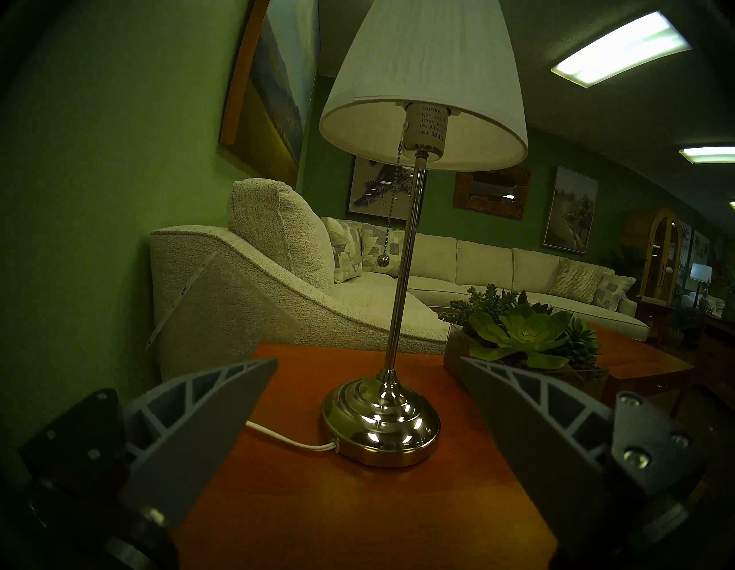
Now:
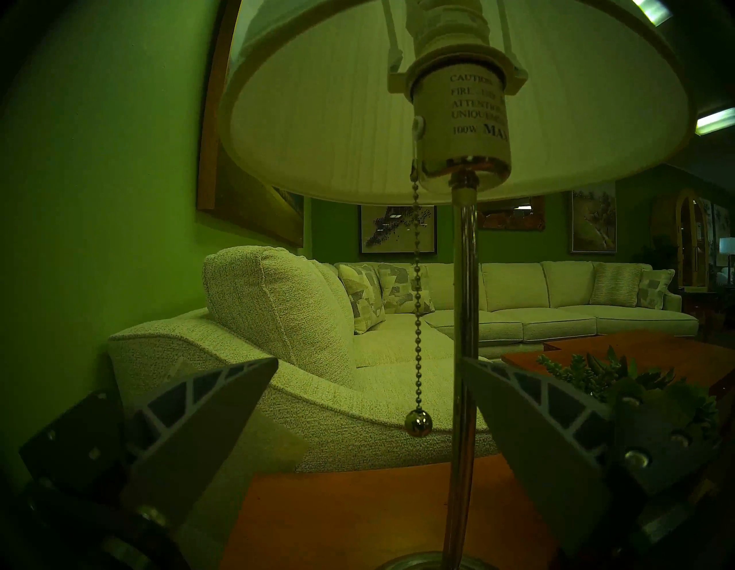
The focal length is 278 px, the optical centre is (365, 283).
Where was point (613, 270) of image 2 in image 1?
[577, 267]
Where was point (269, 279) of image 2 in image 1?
[283, 207]
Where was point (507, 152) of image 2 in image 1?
[442, 146]
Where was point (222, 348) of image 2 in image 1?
[246, 251]
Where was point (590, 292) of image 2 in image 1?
[551, 284]
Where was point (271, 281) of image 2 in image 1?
[284, 209]
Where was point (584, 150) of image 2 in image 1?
[494, 149]
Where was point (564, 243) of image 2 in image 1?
[539, 236]
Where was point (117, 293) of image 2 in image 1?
[159, 200]
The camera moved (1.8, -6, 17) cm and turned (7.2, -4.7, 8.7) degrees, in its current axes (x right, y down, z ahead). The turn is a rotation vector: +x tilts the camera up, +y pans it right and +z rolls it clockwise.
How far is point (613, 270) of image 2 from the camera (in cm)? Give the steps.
In image 1: (577, 267)
Lens distortion: too large to triangulate
Estimated depth: about 239.5 cm
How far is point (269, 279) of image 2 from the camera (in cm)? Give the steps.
In image 1: (283, 207)
Lens distortion: small
Corrected for the turn = (283, 207) rotated by (-7.2, 4.7, -8.7) degrees = (301, 255)
Shift in x = 301 - 269 = 32 px
Pixels from centre = 301 - 365 = -64 px
Depth = (focal length * move right - pixels from centre * move ahead) / shift = (278 * 1.8 - (-64) * 17) / 32 = (500.4 - (-1088)) / 32 = 1588.4 / 32 = 49.6 cm
